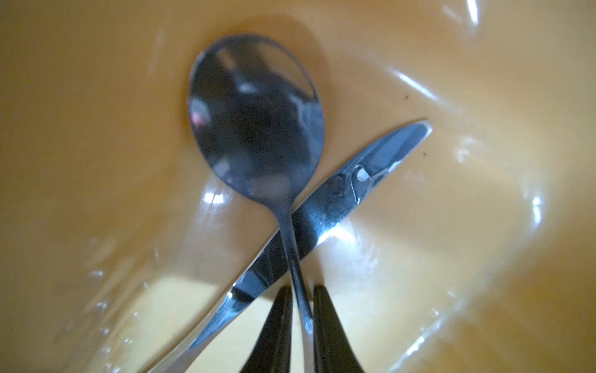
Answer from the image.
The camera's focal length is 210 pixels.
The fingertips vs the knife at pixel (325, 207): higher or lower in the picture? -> lower
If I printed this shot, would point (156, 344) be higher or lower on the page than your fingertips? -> lower
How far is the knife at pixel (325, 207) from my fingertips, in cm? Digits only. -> 4.7
